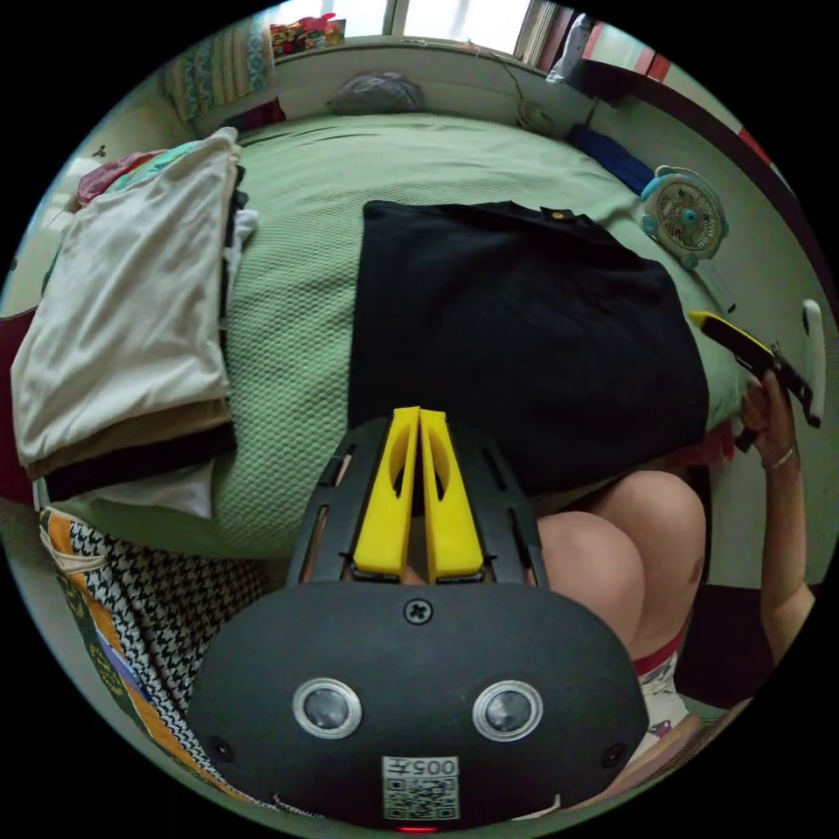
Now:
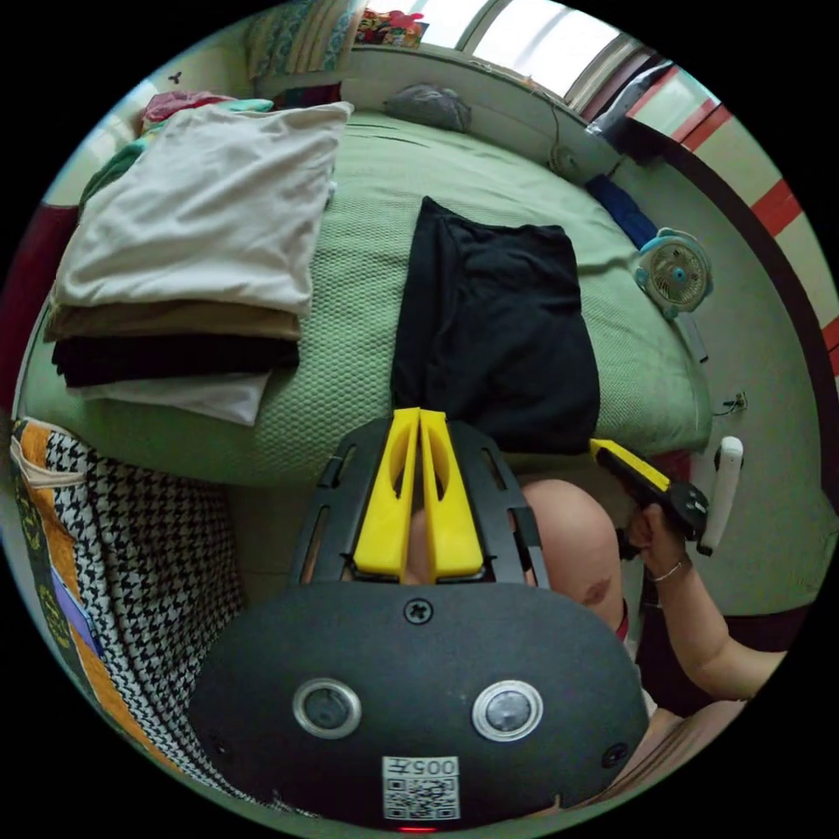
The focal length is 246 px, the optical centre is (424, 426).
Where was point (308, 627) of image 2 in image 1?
on the gripper
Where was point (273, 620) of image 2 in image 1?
on the gripper
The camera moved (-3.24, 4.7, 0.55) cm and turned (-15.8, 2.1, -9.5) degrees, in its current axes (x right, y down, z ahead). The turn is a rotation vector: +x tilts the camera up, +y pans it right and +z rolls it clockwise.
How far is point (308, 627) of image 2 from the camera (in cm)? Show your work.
In image 1: it moves with the camera, so can't triangulate
Estimated depth: about 4.2 cm
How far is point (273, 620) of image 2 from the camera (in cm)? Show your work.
In image 1: it moves with the camera, so can't triangulate
Estimated depth: about 4.1 cm
